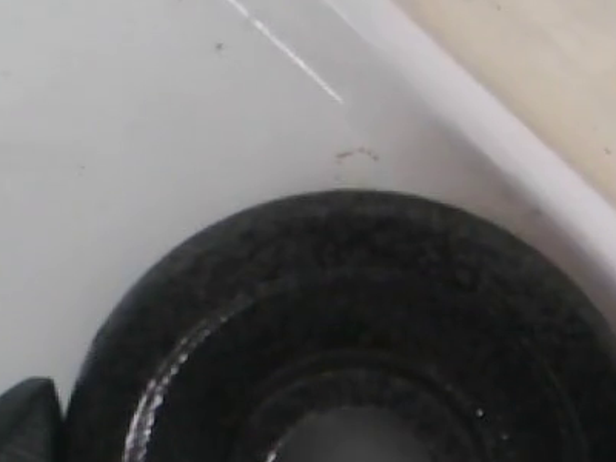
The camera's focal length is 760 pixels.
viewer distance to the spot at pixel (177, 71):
4.7 in
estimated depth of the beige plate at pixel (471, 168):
beige plate not visible
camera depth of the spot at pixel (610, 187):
4.3 in
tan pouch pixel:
no tan pouch visible
